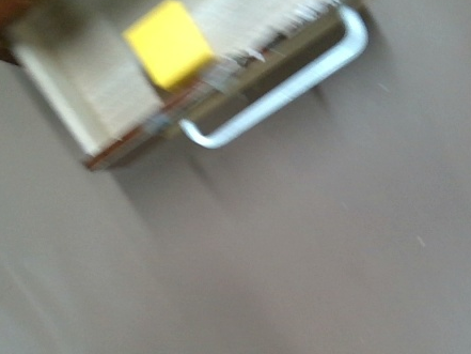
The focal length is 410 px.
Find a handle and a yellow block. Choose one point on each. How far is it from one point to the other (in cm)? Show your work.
Handle: at (352, 44), depth ≈ 33.2 cm
Yellow block: at (166, 39), depth ≈ 32.0 cm
Difference in the image plane ≈ 14.8 cm
Depth difference = 33.2 - 32.0 = 1.2 cm
Total distance = √(difference in the image plane² + depth difference²) = √(14.8² + 1.2²) = 14.8 cm
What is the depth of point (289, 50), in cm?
33.5
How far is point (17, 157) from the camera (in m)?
0.519
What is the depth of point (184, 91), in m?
0.311
